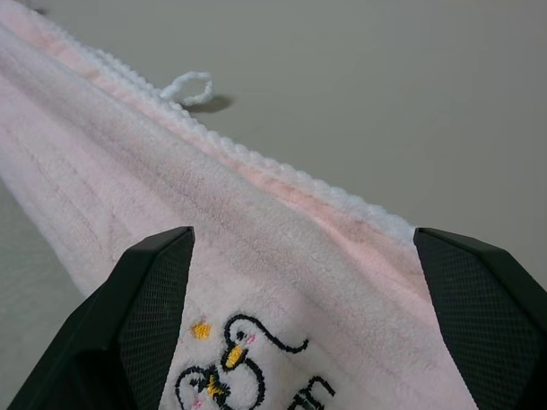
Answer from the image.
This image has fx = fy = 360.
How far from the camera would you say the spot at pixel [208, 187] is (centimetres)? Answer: 17
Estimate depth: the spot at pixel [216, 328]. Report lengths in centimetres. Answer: 15
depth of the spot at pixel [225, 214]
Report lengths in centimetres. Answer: 17
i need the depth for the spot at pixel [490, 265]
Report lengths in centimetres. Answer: 7
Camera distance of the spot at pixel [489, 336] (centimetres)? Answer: 7
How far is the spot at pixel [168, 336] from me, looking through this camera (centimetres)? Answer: 8
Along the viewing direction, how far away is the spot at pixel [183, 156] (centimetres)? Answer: 18
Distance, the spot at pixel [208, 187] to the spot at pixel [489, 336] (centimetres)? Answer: 13
